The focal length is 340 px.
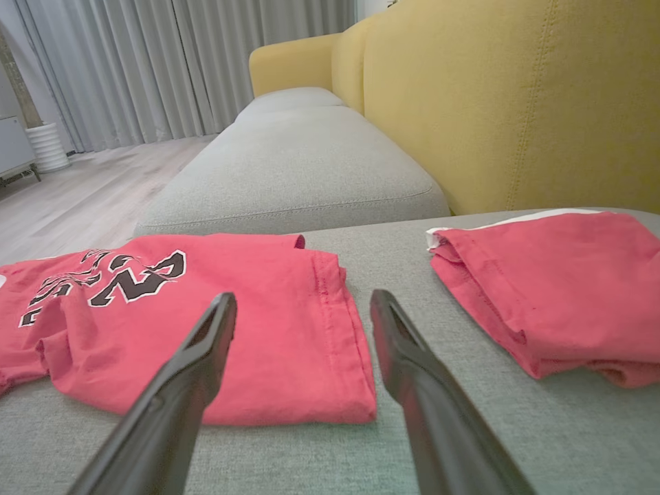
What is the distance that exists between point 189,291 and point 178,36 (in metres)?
3.56

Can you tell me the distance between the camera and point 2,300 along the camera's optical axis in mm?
270

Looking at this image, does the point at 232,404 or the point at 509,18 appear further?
the point at 509,18

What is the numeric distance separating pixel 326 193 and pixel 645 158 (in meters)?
0.43

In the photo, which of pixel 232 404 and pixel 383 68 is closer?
pixel 232 404

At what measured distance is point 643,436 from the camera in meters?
0.15

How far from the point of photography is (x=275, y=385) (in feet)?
0.55

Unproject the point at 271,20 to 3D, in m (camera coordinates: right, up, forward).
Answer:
(-0.511, 1.973, 3.047)

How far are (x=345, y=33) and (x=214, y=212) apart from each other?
1.75 metres

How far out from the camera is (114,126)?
323.1 cm

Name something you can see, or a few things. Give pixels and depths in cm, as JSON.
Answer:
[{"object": "yellow padded backrest", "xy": [545, 89], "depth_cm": 44.8}]

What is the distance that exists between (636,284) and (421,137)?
65.5 centimetres

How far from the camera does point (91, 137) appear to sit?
10.639 feet

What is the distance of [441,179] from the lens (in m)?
0.68

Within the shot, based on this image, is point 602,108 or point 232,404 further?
point 602,108

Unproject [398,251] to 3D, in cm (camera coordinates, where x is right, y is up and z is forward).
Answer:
(6.0, -0.4, 30.9)

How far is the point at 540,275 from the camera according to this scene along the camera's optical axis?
0.659ft

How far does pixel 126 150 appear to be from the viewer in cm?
306.2
